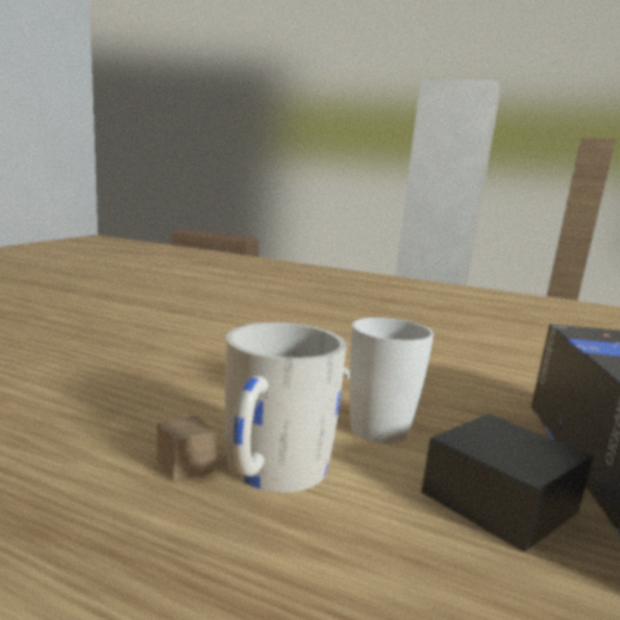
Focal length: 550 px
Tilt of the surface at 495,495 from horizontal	90°
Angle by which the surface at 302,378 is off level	90°
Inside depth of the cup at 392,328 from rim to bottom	7.9 cm
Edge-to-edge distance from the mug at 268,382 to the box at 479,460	5.8 cm
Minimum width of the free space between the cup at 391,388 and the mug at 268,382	3.4 cm
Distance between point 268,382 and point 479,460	12.9 cm
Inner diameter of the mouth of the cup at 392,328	5.5 cm
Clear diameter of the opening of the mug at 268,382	6.8 cm
